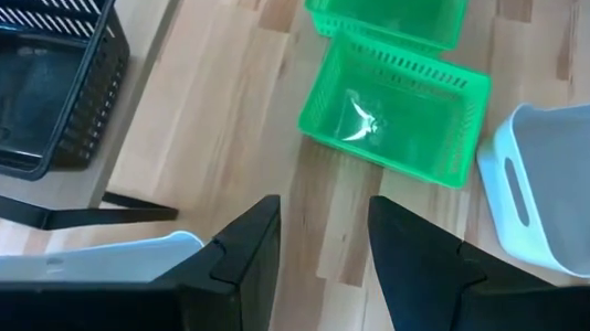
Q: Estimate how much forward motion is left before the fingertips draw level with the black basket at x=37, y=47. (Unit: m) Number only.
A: 0.160
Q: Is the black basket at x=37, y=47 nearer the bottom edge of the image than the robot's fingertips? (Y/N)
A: N
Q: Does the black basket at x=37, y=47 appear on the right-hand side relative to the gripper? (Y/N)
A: N
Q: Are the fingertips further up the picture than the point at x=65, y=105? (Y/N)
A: N
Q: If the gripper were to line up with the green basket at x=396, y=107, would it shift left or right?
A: right
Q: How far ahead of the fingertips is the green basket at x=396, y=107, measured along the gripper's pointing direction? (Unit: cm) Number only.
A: 28.1
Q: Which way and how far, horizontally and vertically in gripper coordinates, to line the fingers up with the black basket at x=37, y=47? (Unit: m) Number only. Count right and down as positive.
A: [-0.194, -0.039]
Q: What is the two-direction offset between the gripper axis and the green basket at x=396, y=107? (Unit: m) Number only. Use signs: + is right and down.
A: [0.093, 0.032]
